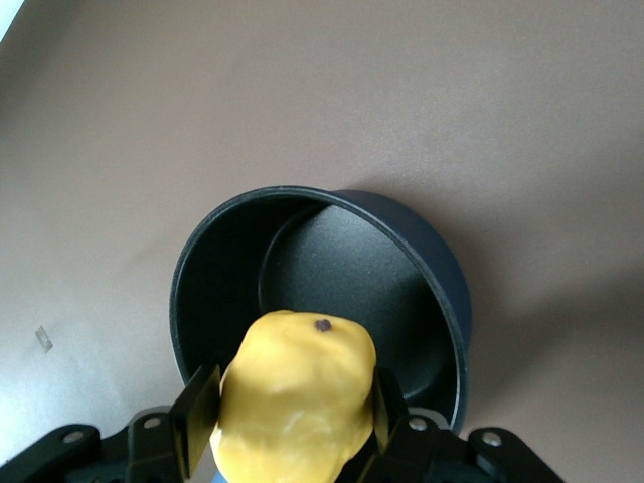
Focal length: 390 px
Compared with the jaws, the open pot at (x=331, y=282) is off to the right.
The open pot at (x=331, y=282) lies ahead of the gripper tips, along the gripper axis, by ten centimetres.
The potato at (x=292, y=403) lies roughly three centimetres from the fingertips.
